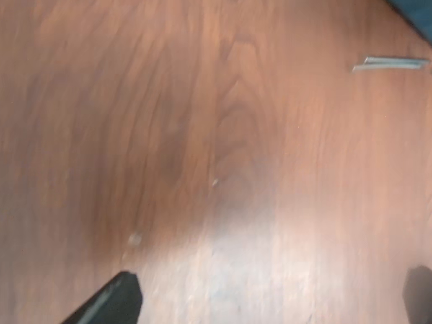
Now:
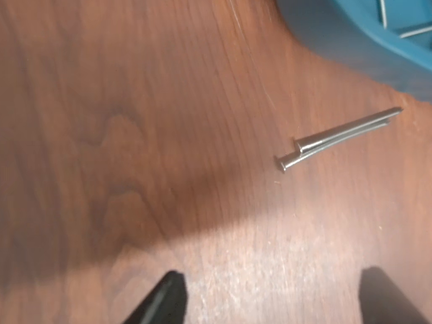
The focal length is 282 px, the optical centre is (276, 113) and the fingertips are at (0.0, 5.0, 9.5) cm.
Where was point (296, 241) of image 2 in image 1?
[350, 129]
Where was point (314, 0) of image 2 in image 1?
out of view
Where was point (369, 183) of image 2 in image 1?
[403, 106]
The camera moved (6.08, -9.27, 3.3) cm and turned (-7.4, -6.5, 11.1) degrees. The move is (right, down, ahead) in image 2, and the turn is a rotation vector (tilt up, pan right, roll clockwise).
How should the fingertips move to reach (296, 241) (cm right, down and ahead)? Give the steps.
Match in image 1: (350, 129)
Lens distortion: small
With the camera's turn undone = (350, 129) rotated by (7.4, 6.5, -11.1) degrees = (384, 74)
Shift in y = 74 - 241 = -167 px
Pixels from centre = 74 - 113 = -39 px
Depth = (focal length * move down - pixels from centre * move ahead) / shift = (282 * (-9.27) - (-39) * 3.3) / (-167) = (-2614.14 - (-128.7)) / (-167) = -2485.44 / (-167) = 14.9 cm
Right of the camera: about 1.0 cm
Down from the camera: about 6.3 cm
Offset = (right, down, depth) - fingertips = (1.0, 6.3, 14.9) - (0.0, 5.0, 9.5) = (1.0, 1.3, 5.4) cm
Is that point where the fingertips would close? no
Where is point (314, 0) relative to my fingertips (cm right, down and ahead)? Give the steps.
Match in image 1: out of view, so can't triangulate
Depth by eye: about 10.1 cm
Right of the camera: about 1.3 cm
Down from the camera: about -3.8 cm
Offset = (right, down, depth) - fingertips = (1.3, -3.8, 10.1) - (0.0, 5.0, 9.5) = (1.3, -8.8, 0.6) cm
Is that point where the fingertips would close? no
